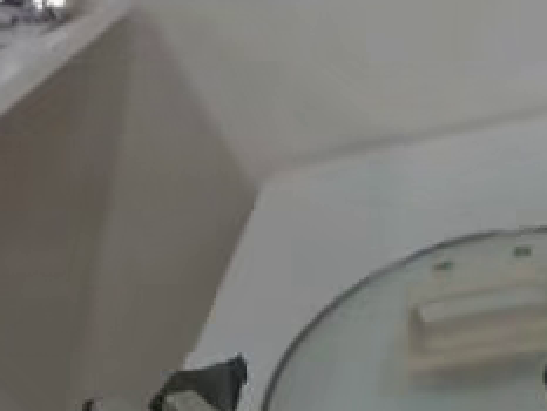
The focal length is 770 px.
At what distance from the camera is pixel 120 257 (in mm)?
890

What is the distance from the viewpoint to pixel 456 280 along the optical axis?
42.4cm

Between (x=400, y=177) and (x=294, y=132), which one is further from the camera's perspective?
(x=294, y=132)

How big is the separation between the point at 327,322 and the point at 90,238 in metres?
0.43

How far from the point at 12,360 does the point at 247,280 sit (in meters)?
0.51

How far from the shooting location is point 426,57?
0.70 meters

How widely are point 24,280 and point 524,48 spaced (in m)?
0.62

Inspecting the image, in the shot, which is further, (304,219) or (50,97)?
(50,97)

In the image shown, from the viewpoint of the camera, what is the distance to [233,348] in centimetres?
54.6

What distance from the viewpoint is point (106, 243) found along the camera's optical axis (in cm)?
88.4

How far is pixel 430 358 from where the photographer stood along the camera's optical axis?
1.365 feet

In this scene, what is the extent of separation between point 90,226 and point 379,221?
0.38 metres

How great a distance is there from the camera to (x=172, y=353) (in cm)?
94.7

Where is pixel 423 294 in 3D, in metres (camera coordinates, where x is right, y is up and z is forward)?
(0.084, -0.049, 0.424)

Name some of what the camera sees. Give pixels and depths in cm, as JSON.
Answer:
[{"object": "cover", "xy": [520, 339], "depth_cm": 40.0}]

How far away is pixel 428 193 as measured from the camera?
0.64 m

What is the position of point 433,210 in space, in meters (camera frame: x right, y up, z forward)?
(0.129, -0.004, 0.609)
